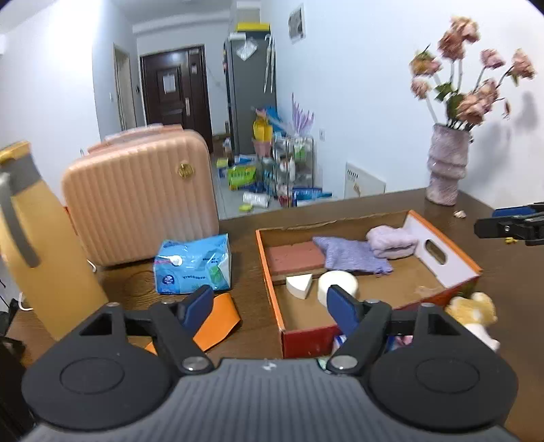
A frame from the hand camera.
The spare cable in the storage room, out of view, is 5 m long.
Operator: How far away from the viewer does the point located at (x=299, y=286) sit? Use a full sentence.
Robot: From where the picture was taken, the point located at (x=299, y=286) is about 15.2 inches away.
Operator: How far into the scene is the orange cardboard box located at (x=442, y=269), counting from the camera? Use a full sentence.
Robot: The distance between the lens and the orange cardboard box located at (x=442, y=269) is 15.0 inches.
Operator: How far away does point (x=99, y=179) sit from the point where this was shot? Tell me briefly.
Robot: The camera's distance to point (x=99, y=179) comes out to 14.8 inches.
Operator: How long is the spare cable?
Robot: The spare cable is 5 m long.
Operator: What's the z-distance of the blue tissue pack located at (x=194, y=269) from the camera? Use a full sentence.
Robot: The distance from the camera to the blue tissue pack located at (x=194, y=269) is 15.6 inches.
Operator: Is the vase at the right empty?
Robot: No, it has flowers.
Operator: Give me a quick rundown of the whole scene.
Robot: A dark tabletop holds an open box split into compartments with soft folded items inside, plus a blue patterned pack and an orange item nearby. A tall brown panel, a row of bottles and a vase of pinkish flowers stand toward the back against white walls. A black gripper shows along the bottom edge.
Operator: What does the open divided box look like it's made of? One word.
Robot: Cardboard
